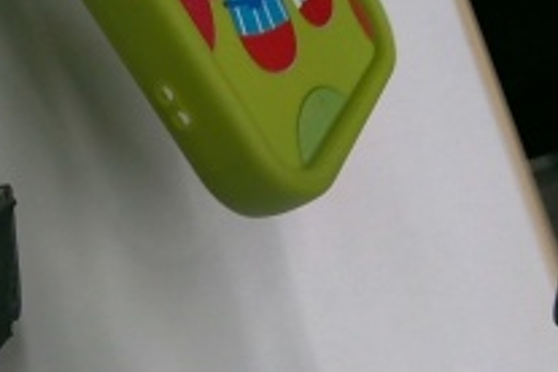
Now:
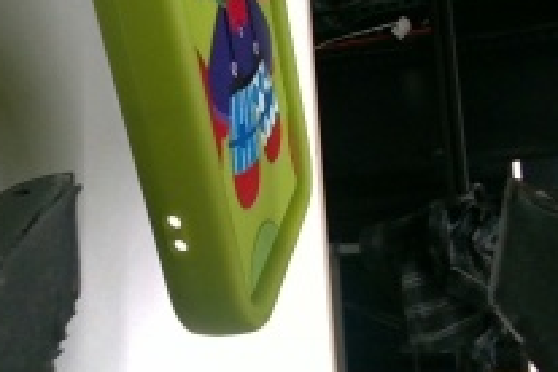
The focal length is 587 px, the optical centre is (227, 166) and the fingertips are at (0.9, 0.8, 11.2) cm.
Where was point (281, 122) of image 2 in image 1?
out of view
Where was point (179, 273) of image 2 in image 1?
[195, 149]
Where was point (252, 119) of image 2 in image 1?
out of view
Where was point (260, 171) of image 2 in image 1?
[294, 33]
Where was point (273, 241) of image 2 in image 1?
[339, 108]
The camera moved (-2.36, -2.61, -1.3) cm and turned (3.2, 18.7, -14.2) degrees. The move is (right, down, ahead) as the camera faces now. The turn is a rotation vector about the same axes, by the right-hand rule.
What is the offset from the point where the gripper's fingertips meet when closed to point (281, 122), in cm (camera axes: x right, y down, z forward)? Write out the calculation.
In image 1: out of view, so can't triangulate
Depth ≈ 15.2 cm
Right of the camera = (x − centre x) × depth ÷ focal length = (281 − 227) × 15.2 ÷ 587 = 1.4 cm
Down from the camera = (y − centre y) × depth ÷ focal length = (122 − 166) × 15.2 ÷ 587 = -1.1 cm
Offset = (right, down, depth) − fingertips = (1.4, -1.1, 15.2) − (0.9, 0.8, 11.2) = (0.5, -1.9, 4.0) cm
If I closed now, would that point be between the fingertips? no
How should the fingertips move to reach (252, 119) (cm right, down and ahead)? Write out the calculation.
In image 1: out of view, so can't triangulate
Depth ≈ 12.5 cm
Right of the camera = (x − centre x) × depth ÷ focal length = (252 − 227) × 12.5 ÷ 587 = 0.5 cm
Down from the camera = (y − centre y) × depth ÷ focal length = (119 − 166) × 12.5 ÷ 587 = -1.0 cm
Offset = (right, down, depth) − fingertips = (0.5, -1.0, 12.5) − (0.9, 0.8, 11.2) = (-0.4, -1.8, 1.3) cm
If I closed now, would that point be between the fingertips? no
